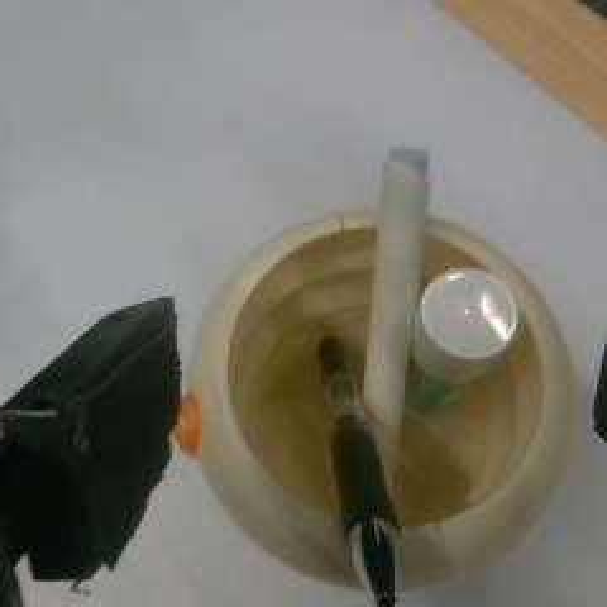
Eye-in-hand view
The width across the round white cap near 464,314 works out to 3.1 centimetres.
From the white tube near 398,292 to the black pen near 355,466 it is 4.7 centimetres.
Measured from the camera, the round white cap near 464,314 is 14.1 centimetres away.
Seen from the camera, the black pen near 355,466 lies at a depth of 12.5 centimetres.
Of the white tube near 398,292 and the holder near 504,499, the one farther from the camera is the white tube.
